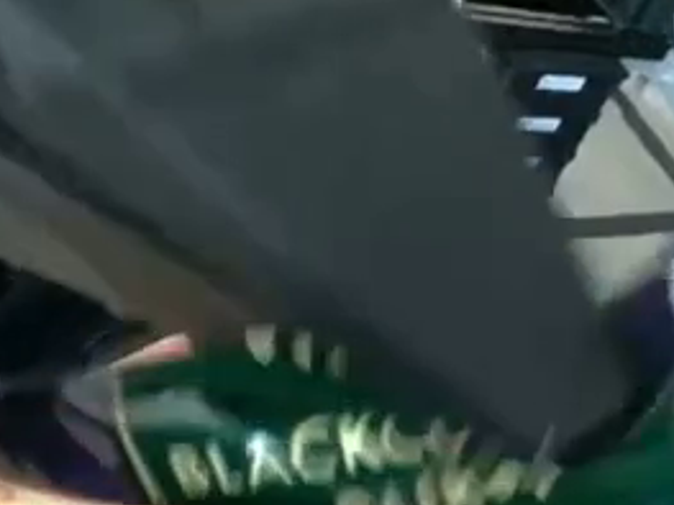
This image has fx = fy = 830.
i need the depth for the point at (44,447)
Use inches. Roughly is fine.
3 inches.

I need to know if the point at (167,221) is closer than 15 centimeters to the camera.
Yes.

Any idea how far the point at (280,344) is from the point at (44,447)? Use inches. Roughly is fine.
1 inch.

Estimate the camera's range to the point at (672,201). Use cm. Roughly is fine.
238 centimeters.

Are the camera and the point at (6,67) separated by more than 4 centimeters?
Yes.

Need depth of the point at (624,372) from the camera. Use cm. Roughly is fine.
6 centimeters.

